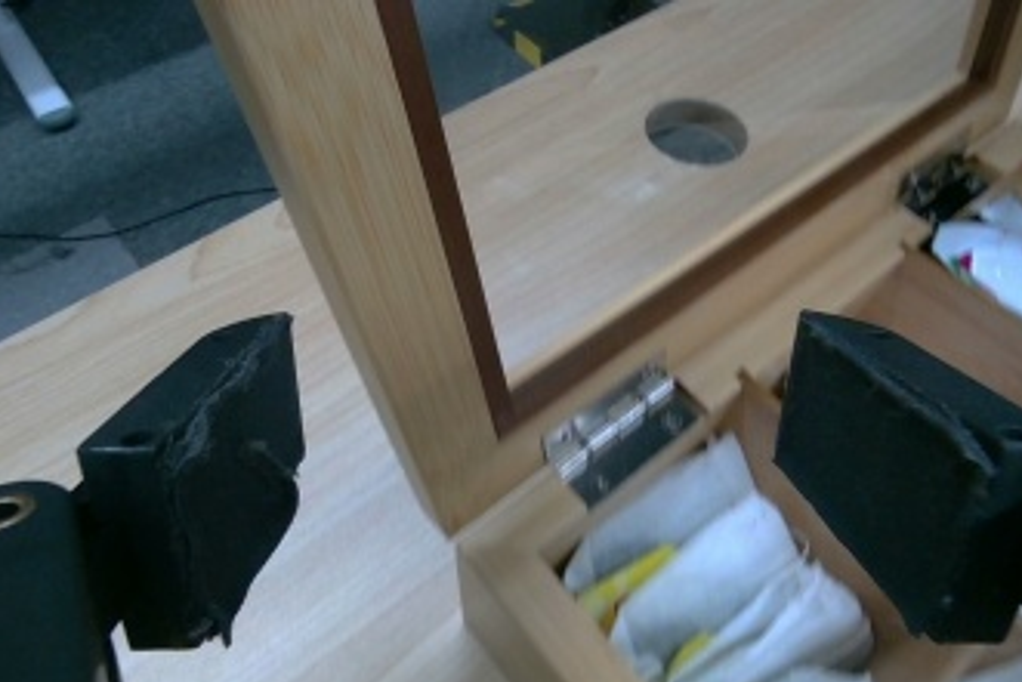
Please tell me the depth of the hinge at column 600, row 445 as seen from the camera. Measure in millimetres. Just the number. 152
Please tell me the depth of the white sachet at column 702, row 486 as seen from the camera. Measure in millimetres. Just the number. 170
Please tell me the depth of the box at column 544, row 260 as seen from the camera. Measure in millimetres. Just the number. 279
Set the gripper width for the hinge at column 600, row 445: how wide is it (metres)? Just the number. 0.017
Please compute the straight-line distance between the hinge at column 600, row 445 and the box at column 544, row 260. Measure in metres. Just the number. 0.141
